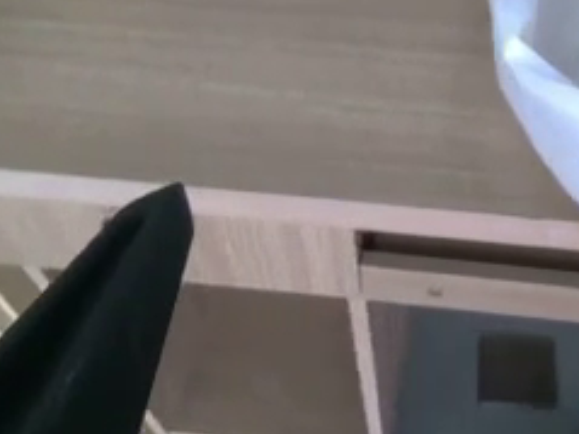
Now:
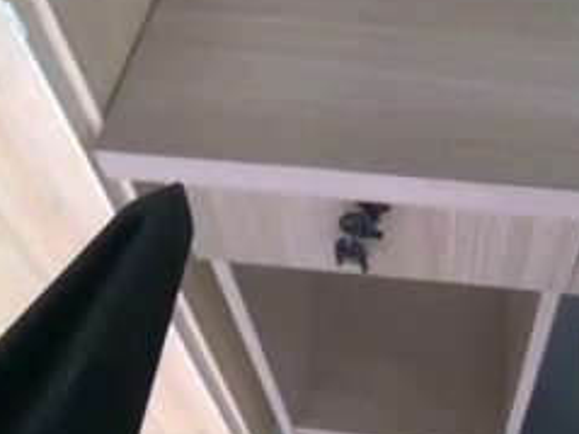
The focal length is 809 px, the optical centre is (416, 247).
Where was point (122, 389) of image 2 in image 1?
on the gripper
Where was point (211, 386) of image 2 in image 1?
hidden
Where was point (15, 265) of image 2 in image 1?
out of view
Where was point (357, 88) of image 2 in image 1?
[120, 93]
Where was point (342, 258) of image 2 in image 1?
hidden
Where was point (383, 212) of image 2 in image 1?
hidden
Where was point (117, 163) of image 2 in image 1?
out of view
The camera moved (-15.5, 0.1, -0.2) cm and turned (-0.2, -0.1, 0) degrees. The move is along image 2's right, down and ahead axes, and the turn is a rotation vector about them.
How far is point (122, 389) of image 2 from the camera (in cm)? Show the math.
In image 1: it moves with the camera, so can't triangulate
Estimated depth: about 10.3 cm
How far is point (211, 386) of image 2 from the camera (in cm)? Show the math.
In image 1: hidden, so can't triangulate
Estimated depth: about 82.4 cm
